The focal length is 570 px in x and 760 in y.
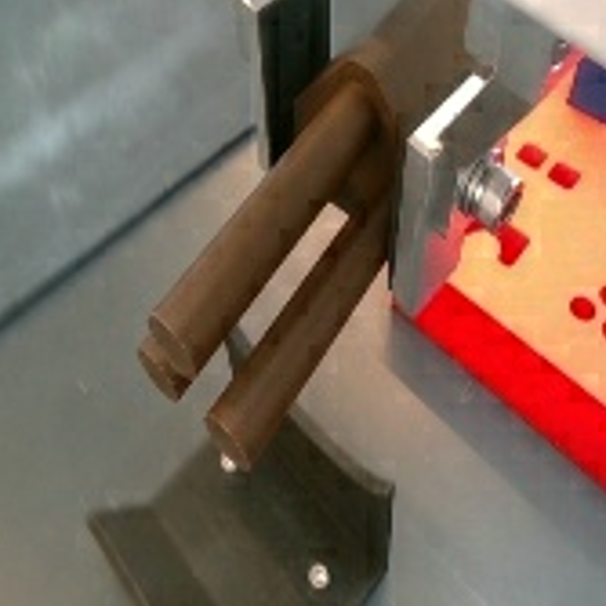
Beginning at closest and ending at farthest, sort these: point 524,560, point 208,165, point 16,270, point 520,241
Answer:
point 524,560 < point 520,241 < point 16,270 < point 208,165

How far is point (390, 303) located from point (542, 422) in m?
0.119

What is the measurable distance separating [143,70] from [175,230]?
0.105 meters

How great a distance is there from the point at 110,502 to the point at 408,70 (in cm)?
28.4

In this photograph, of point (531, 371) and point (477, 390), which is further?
point (477, 390)

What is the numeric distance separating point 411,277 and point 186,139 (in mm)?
384

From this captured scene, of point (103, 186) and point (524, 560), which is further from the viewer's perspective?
point (103, 186)

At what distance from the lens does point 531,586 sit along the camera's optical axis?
0.972 feet

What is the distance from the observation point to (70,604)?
314 mm

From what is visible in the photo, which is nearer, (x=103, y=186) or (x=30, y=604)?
(x=30, y=604)

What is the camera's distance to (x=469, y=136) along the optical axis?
0.111 meters

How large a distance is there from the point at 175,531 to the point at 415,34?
0.255 metres

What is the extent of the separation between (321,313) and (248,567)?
214 millimetres

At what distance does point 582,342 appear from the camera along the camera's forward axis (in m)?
0.310

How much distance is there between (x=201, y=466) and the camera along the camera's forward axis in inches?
13.41

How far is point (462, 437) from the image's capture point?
34.4 centimetres

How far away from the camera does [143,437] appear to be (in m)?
0.363

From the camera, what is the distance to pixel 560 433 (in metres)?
0.327

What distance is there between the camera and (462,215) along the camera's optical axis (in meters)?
0.120

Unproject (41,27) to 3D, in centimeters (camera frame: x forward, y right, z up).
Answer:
(44.0, -19.9, 15.8)

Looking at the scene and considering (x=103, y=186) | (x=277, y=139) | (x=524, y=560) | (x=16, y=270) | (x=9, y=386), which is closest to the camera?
(x=277, y=139)

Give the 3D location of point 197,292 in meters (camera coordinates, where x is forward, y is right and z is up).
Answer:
(0.111, -0.020, 0.002)

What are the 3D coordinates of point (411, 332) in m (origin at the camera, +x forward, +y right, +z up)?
(0.386, 0.075, -0.015)
